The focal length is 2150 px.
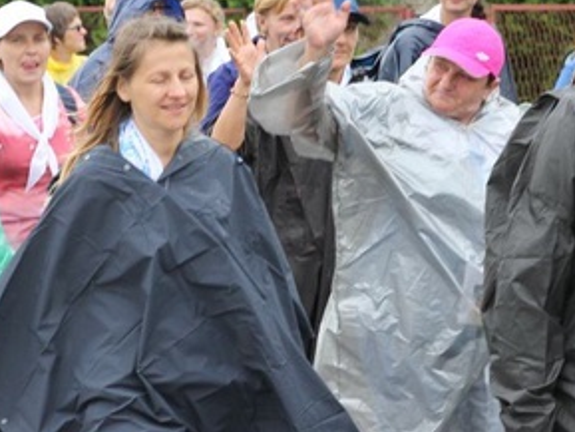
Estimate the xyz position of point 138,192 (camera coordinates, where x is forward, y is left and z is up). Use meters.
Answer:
(4.85, 0.34, 0.05)

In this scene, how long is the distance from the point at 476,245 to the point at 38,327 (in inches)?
72.0

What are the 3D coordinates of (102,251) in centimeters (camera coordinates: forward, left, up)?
(483, 42, -8)

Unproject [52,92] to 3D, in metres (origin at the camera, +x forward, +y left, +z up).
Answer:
(8.21, 0.89, 0.47)

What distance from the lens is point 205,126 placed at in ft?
26.6

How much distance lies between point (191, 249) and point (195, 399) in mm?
337

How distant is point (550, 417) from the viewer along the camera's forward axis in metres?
4.53

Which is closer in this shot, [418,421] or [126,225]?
[126,225]

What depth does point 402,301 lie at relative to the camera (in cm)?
632

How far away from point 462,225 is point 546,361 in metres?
1.80

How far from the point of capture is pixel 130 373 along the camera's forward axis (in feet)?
15.7

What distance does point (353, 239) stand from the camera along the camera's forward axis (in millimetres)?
6406

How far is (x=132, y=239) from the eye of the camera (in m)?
4.82

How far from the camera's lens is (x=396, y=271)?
6.32 m

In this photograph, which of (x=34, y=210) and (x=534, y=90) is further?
(x=534, y=90)

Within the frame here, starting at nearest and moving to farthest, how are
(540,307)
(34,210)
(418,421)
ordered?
(540,307), (418,421), (34,210)

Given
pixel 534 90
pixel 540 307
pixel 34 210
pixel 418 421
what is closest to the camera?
pixel 540 307

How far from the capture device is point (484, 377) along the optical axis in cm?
639

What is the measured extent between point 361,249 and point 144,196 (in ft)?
5.35

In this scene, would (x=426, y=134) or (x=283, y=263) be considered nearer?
(x=283, y=263)

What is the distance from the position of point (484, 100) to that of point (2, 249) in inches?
68.9

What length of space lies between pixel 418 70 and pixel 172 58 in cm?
157

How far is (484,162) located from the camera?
20.9ft
